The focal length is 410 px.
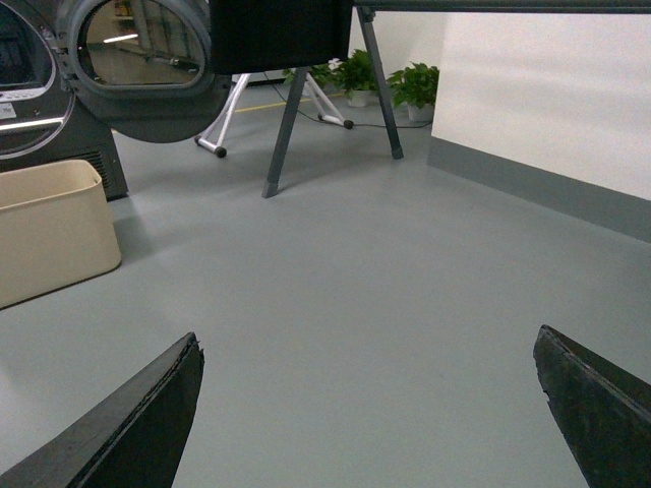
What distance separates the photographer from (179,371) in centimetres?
8.6

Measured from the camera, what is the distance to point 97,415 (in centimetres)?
7.2

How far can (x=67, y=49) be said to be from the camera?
3.855ft

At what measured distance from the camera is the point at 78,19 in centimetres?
114.4

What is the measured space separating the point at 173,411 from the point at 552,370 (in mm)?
84

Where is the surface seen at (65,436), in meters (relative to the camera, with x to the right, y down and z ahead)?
(-0.044, 0.032, 0.068)

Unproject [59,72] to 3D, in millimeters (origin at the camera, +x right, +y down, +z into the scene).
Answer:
(-802, -530, 1205)

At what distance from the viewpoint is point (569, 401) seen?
0.284 ft

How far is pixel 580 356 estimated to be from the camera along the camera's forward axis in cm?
8.5

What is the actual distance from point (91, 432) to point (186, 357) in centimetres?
2.5

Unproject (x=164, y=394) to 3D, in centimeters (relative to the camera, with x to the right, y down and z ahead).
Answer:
(-3.2, 2.9, 8.0)

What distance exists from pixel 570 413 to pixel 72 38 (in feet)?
4.83

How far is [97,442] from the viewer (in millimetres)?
65

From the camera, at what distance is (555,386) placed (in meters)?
0.09

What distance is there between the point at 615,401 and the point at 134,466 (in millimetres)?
88

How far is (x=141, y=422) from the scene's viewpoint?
7.3cm
